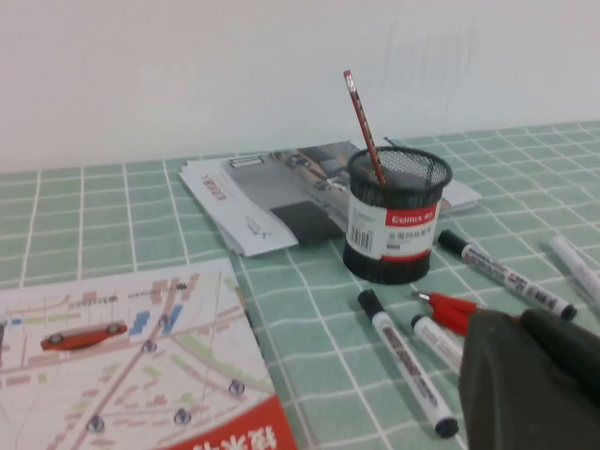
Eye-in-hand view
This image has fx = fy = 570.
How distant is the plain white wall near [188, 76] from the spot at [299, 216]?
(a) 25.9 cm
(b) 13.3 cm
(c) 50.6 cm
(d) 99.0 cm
a
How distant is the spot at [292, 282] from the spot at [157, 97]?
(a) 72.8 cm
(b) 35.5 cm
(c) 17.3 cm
b
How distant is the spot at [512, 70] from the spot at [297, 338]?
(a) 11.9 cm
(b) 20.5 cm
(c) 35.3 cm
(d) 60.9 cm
d
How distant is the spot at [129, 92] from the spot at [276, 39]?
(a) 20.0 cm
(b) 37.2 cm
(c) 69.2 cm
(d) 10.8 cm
a
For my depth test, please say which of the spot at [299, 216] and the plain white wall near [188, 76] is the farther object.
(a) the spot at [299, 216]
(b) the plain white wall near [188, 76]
b
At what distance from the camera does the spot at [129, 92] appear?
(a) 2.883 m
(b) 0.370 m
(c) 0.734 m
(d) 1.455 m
c
